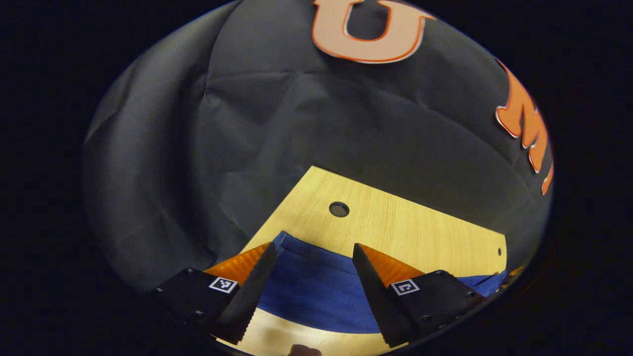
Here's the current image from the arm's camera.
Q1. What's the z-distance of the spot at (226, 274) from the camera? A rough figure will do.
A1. 8 centimetres, roughly.

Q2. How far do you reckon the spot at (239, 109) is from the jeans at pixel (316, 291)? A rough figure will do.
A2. Close to 60 centimetres.

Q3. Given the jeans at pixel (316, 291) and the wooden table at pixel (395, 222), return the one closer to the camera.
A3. the jeans

